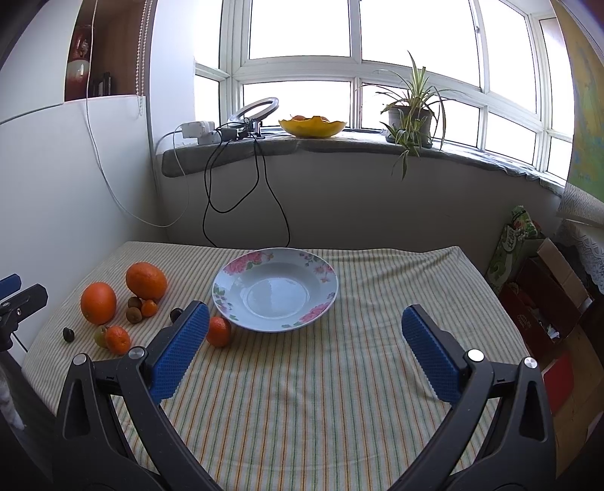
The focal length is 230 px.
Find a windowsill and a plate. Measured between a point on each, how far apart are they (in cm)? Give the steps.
Windowsill: at (193, 157), depth ~ 58.1 cm
Plate: at (278, 289), depth ~ 34.8 cm
Difference in the image plane ~ 41.2 cm
Depth difference = 58.1 - 34.8 = 23.3 cm
Distance = sqrt(difference in the image plane**2 + depth difference**2) = sqrt(41.2**2 + 23.3**2) = 47.3 cm
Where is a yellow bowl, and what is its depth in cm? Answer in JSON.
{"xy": [313, 127], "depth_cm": 54.6}
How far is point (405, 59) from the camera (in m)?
0.975
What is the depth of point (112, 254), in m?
0.435
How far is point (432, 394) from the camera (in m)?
0.183
